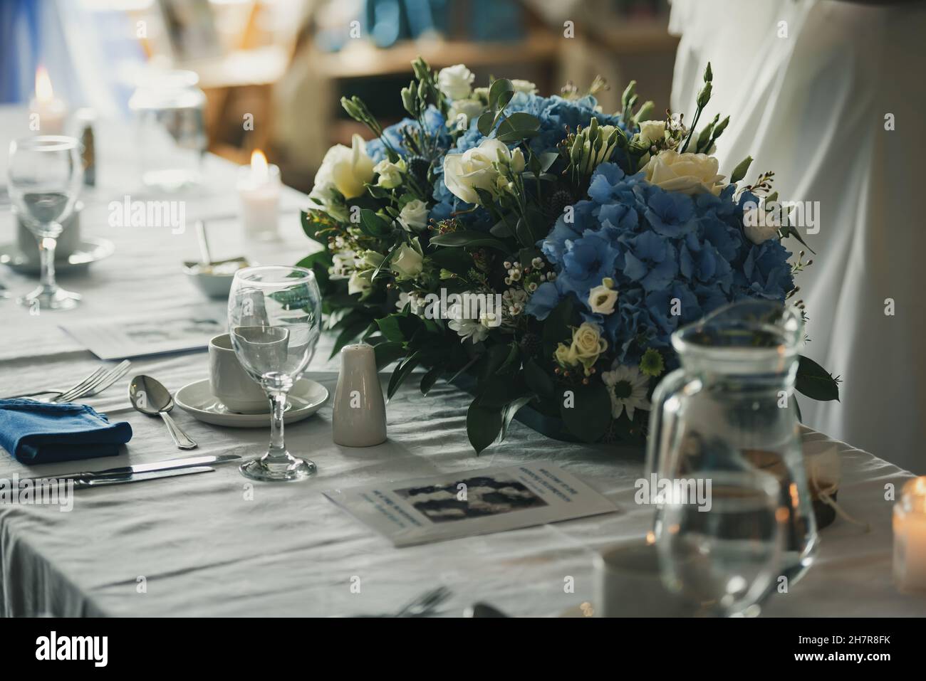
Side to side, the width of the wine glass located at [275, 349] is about 0.06m.
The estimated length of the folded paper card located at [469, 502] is 0.21m.
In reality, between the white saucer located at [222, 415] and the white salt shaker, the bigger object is the white saucer.
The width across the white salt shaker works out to 0.04m.
